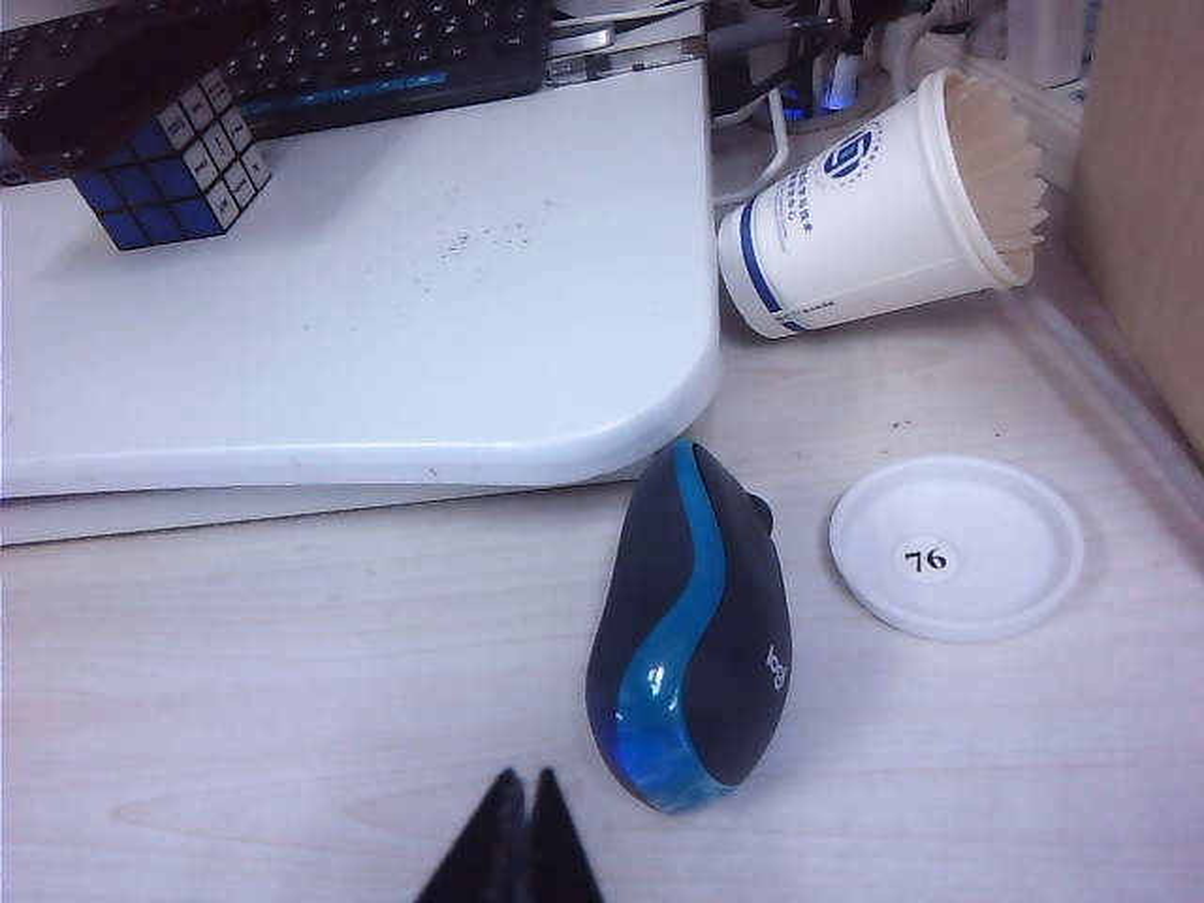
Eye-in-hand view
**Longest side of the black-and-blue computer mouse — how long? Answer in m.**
0.086 m

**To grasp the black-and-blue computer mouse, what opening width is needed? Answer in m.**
0.048 m

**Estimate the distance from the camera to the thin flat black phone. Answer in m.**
0.365 m

